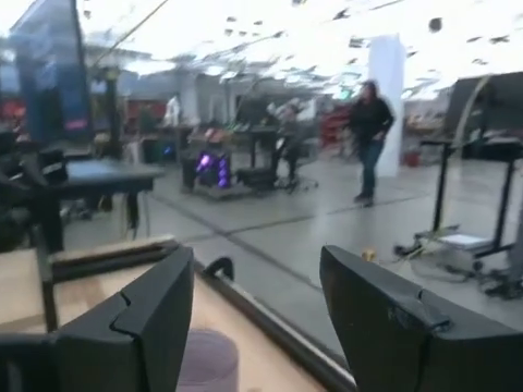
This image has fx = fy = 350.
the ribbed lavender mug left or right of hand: Left
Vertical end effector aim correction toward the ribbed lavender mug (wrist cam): Down
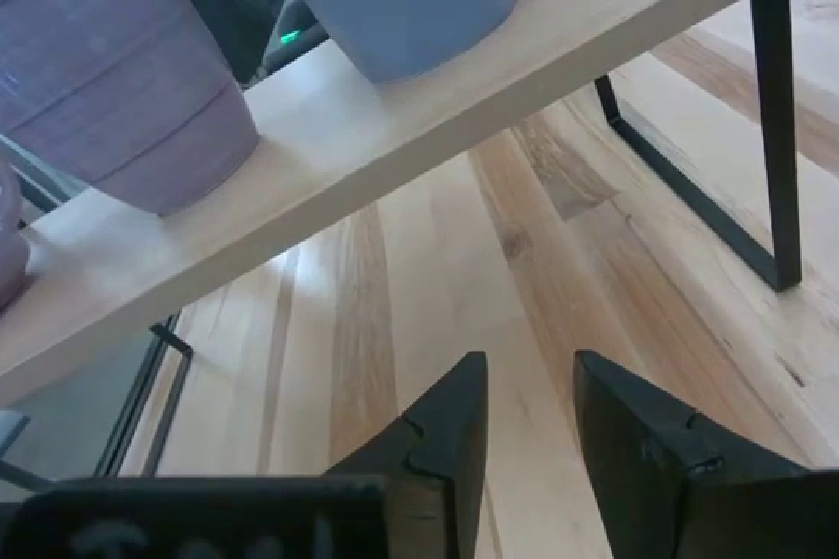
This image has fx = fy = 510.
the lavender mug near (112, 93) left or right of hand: Left
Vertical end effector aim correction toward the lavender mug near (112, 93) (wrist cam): Up
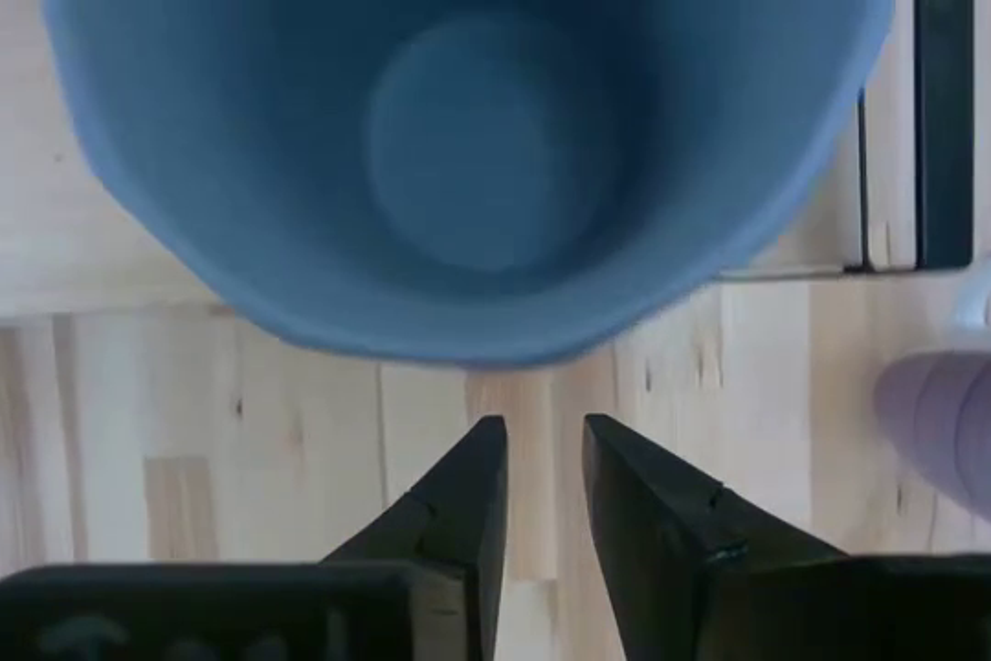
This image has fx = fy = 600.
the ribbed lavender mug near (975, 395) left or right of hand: Right
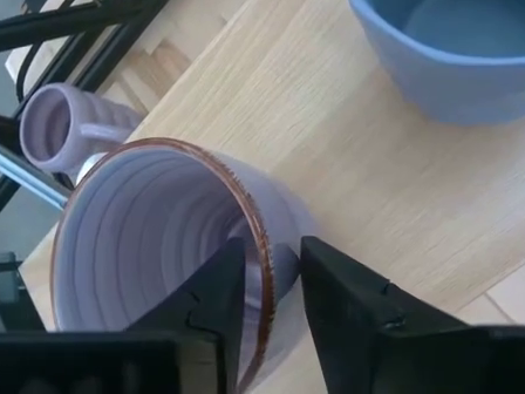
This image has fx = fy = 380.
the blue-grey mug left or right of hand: Right
